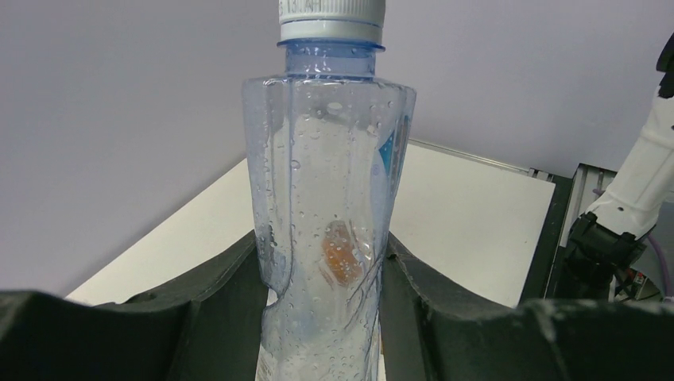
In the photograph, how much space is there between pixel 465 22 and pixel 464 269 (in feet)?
1.669

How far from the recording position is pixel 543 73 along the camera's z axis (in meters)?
0.692

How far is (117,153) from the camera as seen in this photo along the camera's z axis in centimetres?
63.8

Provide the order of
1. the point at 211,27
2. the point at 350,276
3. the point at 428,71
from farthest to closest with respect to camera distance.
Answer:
the point at 428,71
the point at 211,27
the point at 350,276

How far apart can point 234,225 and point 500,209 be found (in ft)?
1.827

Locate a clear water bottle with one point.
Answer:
(325, 222)

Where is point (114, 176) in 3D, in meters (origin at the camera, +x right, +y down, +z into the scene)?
(-0.419, -0.035, 0.649)

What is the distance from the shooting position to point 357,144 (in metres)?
0.089

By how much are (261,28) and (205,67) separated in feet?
0.616

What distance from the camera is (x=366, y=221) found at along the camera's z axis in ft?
0.325

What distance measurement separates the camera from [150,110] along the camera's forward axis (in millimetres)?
665

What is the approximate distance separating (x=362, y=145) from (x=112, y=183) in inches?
27.86

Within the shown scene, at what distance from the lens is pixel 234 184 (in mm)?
837

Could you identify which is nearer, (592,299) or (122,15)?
(592,299)

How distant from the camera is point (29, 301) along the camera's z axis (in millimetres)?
34

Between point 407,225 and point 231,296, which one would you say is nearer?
point 231,296

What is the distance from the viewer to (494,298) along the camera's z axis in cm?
55.8

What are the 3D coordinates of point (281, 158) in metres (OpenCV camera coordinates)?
(-0.014, -0.010, 0.092)
